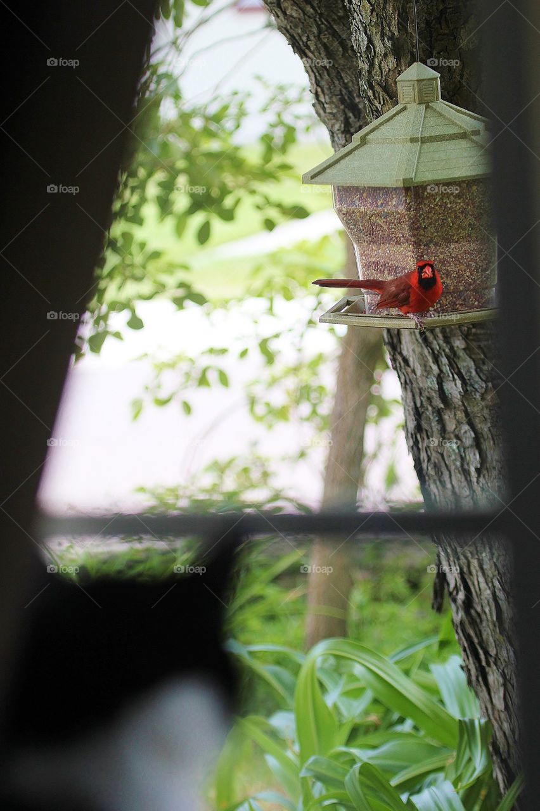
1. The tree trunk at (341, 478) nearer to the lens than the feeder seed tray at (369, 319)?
no
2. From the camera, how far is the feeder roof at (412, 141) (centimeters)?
159.1
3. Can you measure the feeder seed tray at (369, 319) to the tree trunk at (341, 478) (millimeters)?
1203
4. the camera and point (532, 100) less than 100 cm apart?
no
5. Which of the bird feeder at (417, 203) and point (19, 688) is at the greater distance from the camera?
point (19, 688)
